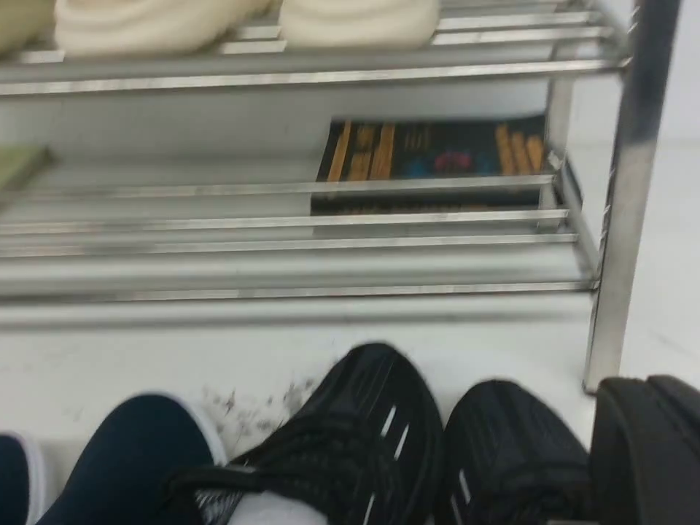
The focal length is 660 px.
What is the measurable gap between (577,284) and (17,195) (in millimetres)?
702

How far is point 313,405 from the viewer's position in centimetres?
37.3

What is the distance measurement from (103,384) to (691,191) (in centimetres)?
59.2

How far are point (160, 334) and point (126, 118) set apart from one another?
0.48 meters

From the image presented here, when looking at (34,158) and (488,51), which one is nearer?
(488,51)

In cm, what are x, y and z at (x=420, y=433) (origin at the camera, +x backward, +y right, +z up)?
(-36.5, 3.9, -9.5)

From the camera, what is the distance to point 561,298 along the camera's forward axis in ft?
1.82

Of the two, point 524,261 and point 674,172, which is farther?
point 674,172

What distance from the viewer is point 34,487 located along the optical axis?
1.276ft

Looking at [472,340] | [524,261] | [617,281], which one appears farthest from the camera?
[524,261]

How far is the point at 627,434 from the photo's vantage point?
9.7 cm

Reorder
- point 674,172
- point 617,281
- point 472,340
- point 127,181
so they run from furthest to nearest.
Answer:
1. point 127,181
2. point 674,172
3. point 472,340
4. point 617,281

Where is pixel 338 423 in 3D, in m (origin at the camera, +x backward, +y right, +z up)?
(-0.345, -0.006, -0.084)

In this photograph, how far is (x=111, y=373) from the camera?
534 mm

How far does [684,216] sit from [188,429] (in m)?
0.51

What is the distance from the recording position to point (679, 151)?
760 millimetres

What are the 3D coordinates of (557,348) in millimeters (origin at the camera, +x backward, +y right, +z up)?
(-505, 159, -66)

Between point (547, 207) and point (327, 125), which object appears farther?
point (327, 125)

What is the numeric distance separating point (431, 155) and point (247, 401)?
378mm

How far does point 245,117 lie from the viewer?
0.90 m

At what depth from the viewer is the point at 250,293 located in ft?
1.95

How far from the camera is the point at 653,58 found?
1.123ft

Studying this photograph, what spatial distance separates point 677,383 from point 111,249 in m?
0.65
